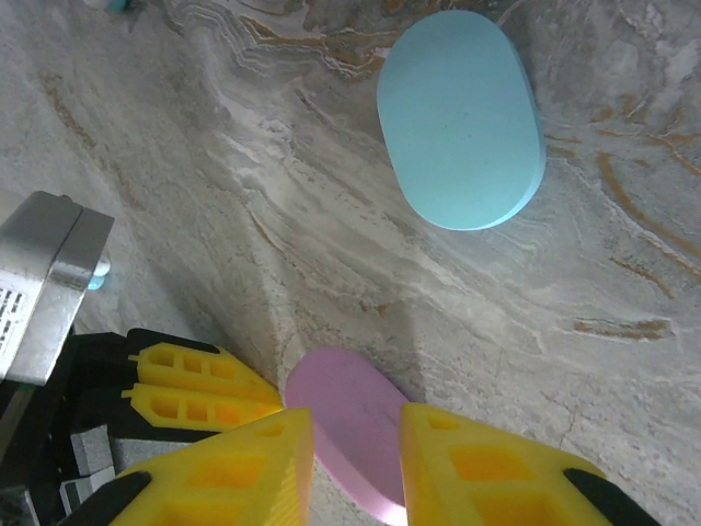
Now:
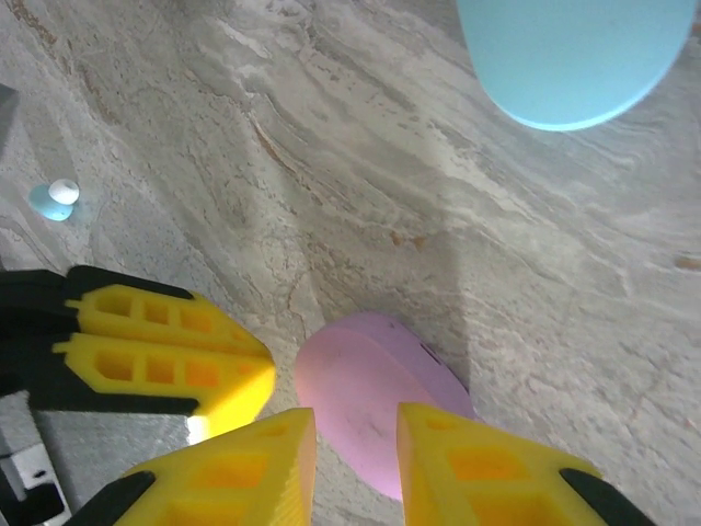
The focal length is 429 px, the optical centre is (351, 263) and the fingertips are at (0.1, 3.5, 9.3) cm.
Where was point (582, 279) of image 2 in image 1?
[507, 340]
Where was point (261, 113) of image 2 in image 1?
[255, 205]
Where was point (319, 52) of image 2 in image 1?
[298, 159]
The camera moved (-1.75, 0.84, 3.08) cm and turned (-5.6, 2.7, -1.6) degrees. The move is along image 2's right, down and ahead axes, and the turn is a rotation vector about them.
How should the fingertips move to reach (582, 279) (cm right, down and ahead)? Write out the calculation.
Match in image 1: (507, 340)
Lens distortion: small
Corrected for the turn = (507, 340) rotated by (5.6, -2.7, 1.6) degrees = (481, 300)
Parallax in x = 481 - 582 = -101 px
Pixels from centre = 481 - 351 = 130 px
Depth = (focal length × move right - pixels from centre × move ahead) / parallax = (429 × (-1.75) - 130 × 3.08) / (-101) = (-750.75 - 400.4) / (-101) = -1151.15 / (-101) = 11.4 cm
Right of the camera = (x - centre x) × depth / focal length = (582 - 351) × 11.4 / 429 = 6.1 cm
Down from the camera = (y - centre y) × depth / focal length = (279 - 263) × 11.4 / 429 = 0.4 cm
From the fingertips = (right, down, depth) - fingertips = (6.1, 0.4, 11.4) - (0.1, 3.5, 9.3) = (6.0, -3.1, 2.1) cm
If I closed now, would that point be between the fingertips? no
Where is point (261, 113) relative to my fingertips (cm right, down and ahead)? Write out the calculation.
Match in image 1: (255, 205)
Lens distortion: small
Corrected for the turn = (255, 205) rotated by (5.6, -2.7, 1.6) degrees = (234, 158)
Parallax in y = 158 - 113 = 45 px
Pixels from centre = 158 - 263 = -105 px
Depth = (focal length × move down - pixels from centre × move ahead) / parallax = (429 × 0.84 - (-105) × 3.08) / 45 = (360.36 - (-323.4)) / 45 = 683.76 / 45 = 15.2 cm
Right of the camera = (x - centre x) × depth / focal length = (261 - 351) × 15.2 / 429 = -3.2 cm
Down from the camera = (y - centre y) × depth / focal length = (113 - 263) × 15.2 / 429 = -5.3 cm
From the fingertips = (right, down, depth) - fingertips = (-3.2, -5.3, 15.2) - (0.1, 3.5, 9.3) = (-3.3, -8.8, 5.9) cm
If I closed now, would that point be between the fingertips? no
